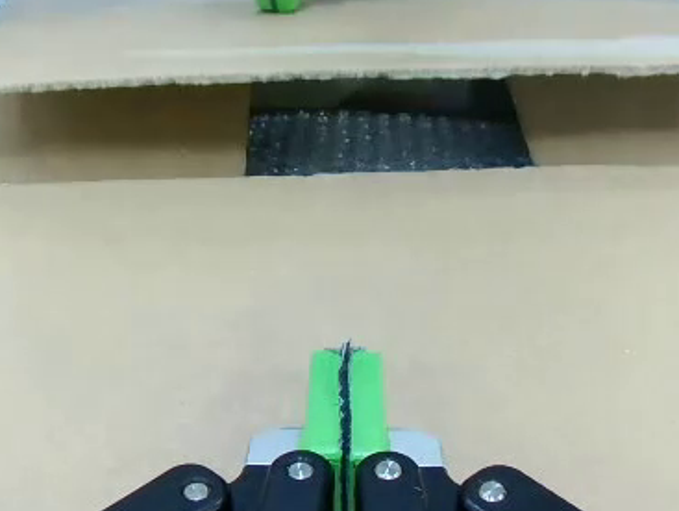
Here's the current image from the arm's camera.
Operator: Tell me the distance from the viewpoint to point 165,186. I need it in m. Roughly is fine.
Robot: 0.21 m, roughly.
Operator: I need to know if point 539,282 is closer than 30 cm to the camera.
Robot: yes
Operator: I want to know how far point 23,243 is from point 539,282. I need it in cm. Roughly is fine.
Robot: About 15 cm, straight-line.
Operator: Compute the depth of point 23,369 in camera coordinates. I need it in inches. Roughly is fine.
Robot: That's 7 in.
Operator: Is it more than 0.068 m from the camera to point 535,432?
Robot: yes
